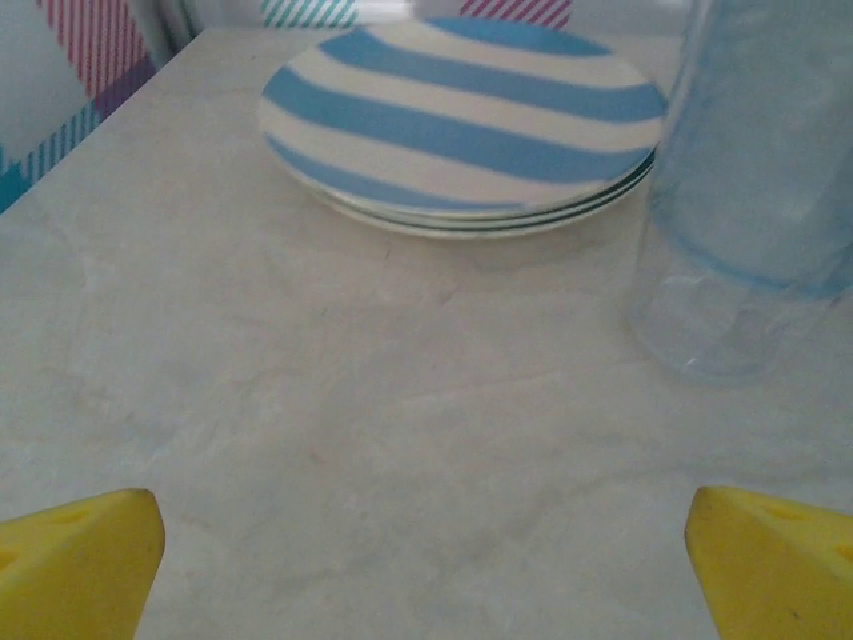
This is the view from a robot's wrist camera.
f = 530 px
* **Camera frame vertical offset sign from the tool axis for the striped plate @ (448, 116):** up
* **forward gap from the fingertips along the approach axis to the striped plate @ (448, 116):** 0.215 metres
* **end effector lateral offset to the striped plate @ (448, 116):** right: 0.015 metres
